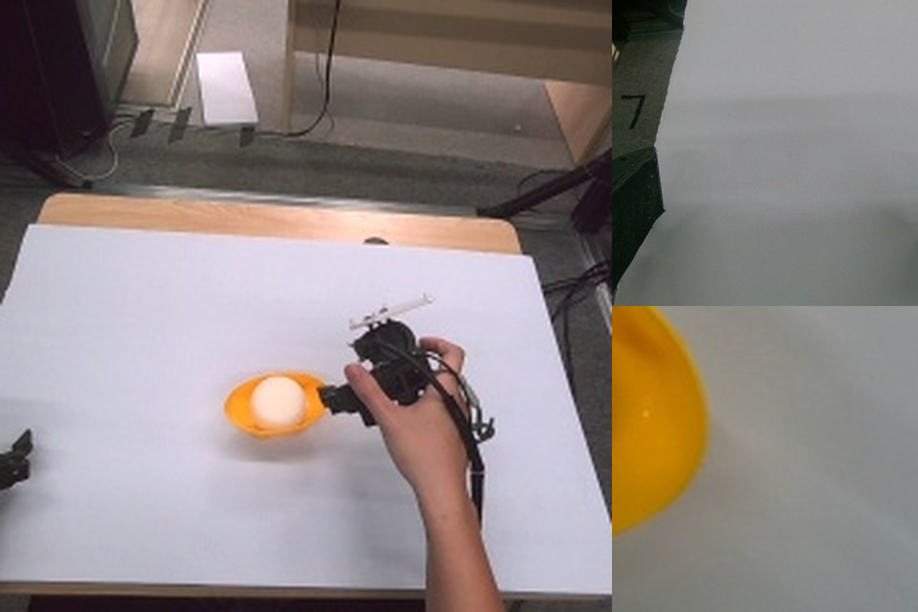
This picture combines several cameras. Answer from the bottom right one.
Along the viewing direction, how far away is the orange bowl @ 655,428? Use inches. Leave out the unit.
6.0
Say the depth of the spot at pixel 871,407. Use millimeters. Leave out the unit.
176
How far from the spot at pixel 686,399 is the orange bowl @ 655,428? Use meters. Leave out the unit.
0.019
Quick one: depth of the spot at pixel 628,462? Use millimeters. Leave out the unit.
153
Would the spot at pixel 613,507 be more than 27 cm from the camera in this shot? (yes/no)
No.
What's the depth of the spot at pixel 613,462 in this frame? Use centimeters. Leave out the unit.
15.5
